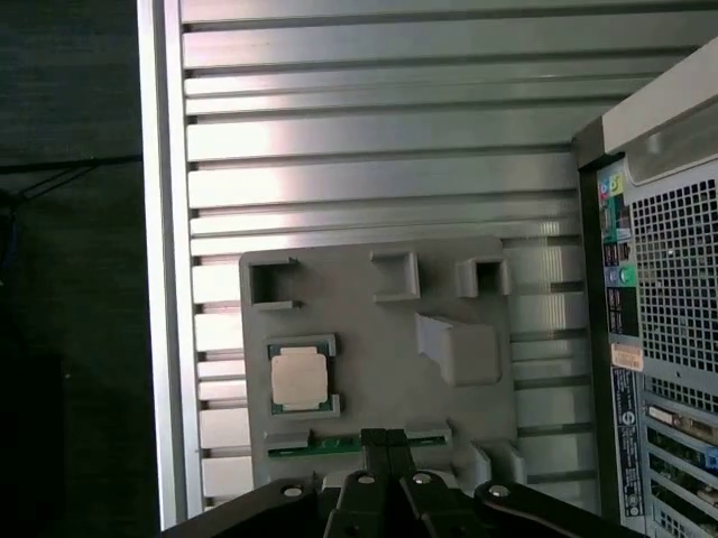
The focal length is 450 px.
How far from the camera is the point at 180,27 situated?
1.237ft

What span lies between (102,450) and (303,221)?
3.735ft

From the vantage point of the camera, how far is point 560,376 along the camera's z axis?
0.37 m

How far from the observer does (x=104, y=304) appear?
1.19 m

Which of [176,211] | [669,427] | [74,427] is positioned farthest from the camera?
[74,427]

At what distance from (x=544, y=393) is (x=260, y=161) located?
0.31 meters

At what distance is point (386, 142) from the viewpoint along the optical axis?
377mm

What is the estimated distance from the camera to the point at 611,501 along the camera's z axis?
355 millimetres

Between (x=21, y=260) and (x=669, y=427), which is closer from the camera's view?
(x=669, y=427)

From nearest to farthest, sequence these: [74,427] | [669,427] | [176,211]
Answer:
[669,427] < [176,211] < [74,427]

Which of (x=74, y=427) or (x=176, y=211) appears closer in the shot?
(x=176, y=211)

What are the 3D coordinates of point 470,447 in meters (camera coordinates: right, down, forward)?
(0.093, 0.142, 0.362)

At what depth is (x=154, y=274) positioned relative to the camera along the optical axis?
14.53 inches

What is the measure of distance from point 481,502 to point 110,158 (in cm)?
126.1

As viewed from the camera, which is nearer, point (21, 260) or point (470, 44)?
point (470, 44)

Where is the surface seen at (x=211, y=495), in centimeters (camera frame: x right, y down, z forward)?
(-12.0, 18.4, 36.5)

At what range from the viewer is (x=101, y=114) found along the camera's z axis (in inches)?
48.48

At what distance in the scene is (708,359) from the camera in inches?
10.20

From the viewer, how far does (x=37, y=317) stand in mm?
1187

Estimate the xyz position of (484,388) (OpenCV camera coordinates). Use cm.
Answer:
(10.5, 9.4, 36.6)

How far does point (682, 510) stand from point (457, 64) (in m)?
0.38

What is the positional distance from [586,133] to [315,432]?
32.0cm

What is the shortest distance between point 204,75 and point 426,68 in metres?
0.19
